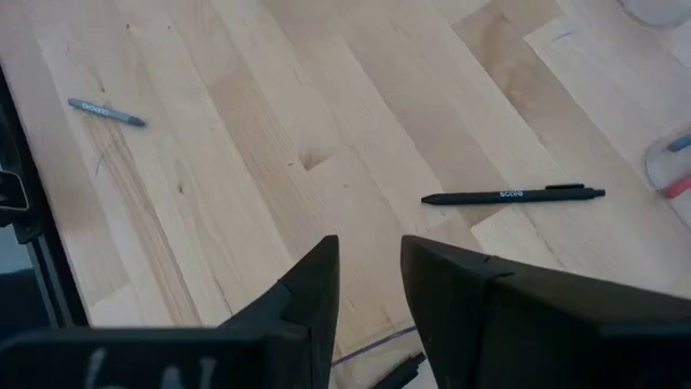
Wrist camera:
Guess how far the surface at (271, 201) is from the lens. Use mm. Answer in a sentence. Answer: The distance from the camera to the surface at (271, 201) comes out to 318 mm.
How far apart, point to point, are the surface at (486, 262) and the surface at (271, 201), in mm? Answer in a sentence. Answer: The distance of the surface at (486, 262) from the surface at (271, 201) is about 257 mm.
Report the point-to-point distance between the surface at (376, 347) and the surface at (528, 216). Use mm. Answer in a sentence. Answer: Measured point to point, the surface at (376, 347) and the surface at (528, 216) are 163 mm apart.
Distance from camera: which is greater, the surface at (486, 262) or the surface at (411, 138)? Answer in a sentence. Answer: Measured from the camera, the farther of the surface at (486, 262) and the surface at (411, 138) is the surface at (411, 138).
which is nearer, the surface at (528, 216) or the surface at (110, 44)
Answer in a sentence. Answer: Of the surface at (528, 216) and the surface at (110, 44), the camera is closer to the surface at (528, 216).
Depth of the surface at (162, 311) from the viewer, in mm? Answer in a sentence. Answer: The distance from the camera to the surface at (162, 311) comes out to 307 mm.
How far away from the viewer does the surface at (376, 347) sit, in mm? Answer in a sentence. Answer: The distance between the lens and the surface at (376, 347) is 282 mm.
